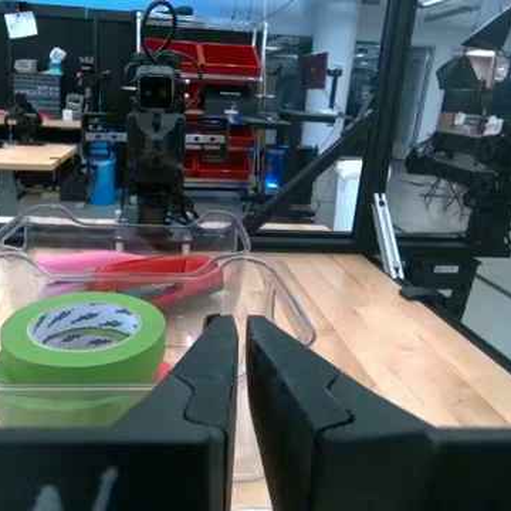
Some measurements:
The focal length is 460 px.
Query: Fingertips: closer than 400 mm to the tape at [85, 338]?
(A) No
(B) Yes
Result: (B) Yes
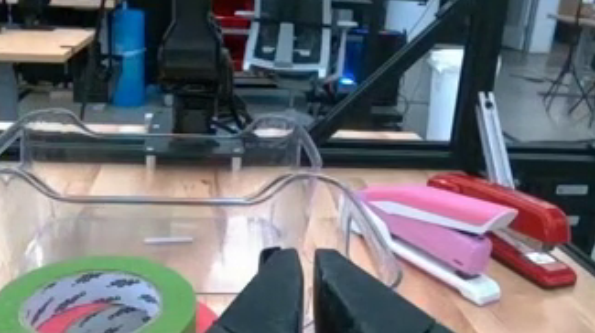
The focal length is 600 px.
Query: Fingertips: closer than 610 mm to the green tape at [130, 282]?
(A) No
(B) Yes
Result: (B) Yes
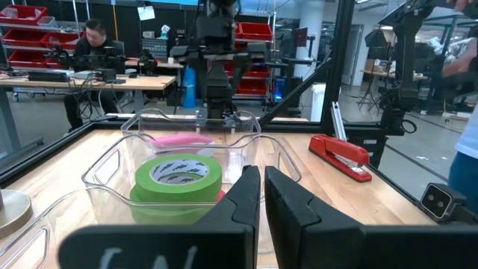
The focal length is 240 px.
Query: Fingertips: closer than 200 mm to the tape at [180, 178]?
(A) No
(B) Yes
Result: (A) No
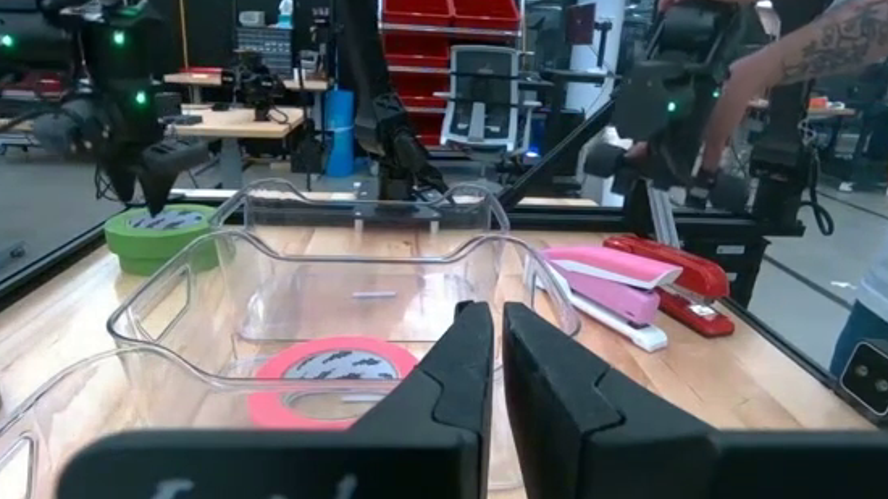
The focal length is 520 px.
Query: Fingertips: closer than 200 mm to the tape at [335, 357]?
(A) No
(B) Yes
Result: (A) No
